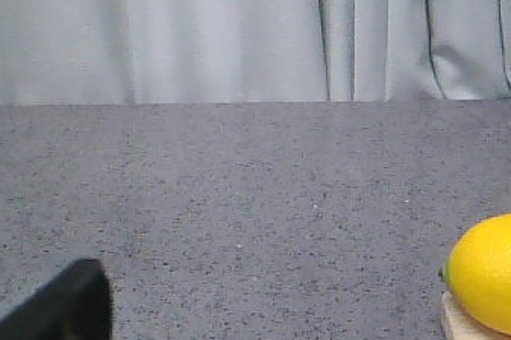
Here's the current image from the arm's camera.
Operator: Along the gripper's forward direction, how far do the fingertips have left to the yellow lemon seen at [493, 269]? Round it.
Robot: 0.24 m more.
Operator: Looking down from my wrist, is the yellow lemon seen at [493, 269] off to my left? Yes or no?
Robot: no
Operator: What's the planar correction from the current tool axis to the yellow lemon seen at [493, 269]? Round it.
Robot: The gripper should go 0.09 m to the right and 0.15 m down.
